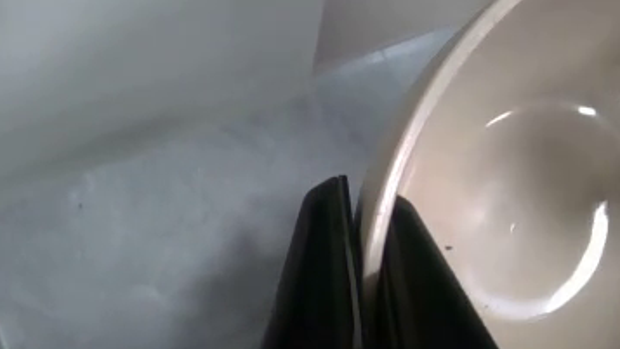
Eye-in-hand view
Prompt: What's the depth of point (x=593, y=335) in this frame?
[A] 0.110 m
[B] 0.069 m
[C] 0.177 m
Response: [C] 0.177 m

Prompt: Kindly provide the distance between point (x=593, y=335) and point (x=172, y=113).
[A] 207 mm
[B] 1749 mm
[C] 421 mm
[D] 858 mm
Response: [C] 421 mm

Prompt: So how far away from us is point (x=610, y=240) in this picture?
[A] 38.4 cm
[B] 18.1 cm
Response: [B] 18.1 cm

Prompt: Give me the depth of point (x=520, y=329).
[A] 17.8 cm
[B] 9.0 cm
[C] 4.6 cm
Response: [A] 17.8 cm

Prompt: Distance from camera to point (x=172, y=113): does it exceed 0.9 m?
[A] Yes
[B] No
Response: [B] No

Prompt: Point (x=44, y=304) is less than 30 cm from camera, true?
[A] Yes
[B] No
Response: [B] No

